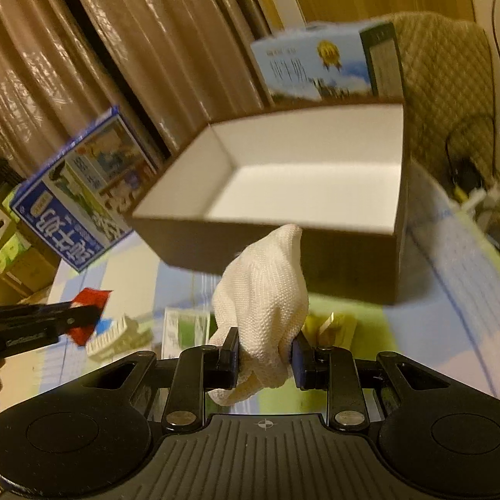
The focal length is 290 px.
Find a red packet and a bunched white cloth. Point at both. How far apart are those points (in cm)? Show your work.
Red packet: at (89, 300), depth ≈ 24.1 cm
Bunched white cloth: at (266, 296), depth ≈ 12.5 cm
Offset across the image ≈ 17.3 cm
Depth offset = 24.1 − 12.5 = 11.6 cm
Total distance = √(offset across the image² + depth offset²) = √(17.3² + 11.6²) = 20.8 cm
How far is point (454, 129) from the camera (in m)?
0.605
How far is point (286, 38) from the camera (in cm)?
41.5
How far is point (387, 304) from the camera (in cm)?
27.9
